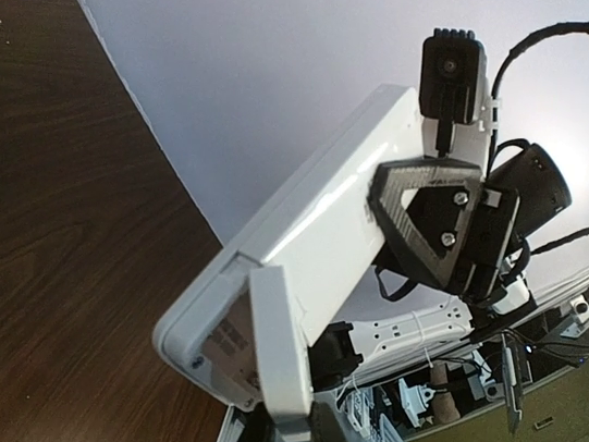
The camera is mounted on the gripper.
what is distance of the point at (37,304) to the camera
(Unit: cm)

25.2 centimeters.

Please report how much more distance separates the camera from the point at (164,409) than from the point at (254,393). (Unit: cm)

21.9 centimeters.

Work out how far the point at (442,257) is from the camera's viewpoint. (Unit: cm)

16.6 centimeters.

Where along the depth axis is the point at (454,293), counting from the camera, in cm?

17.4 centimeters.

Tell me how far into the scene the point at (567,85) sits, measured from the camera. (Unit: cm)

50.6 centimeters.

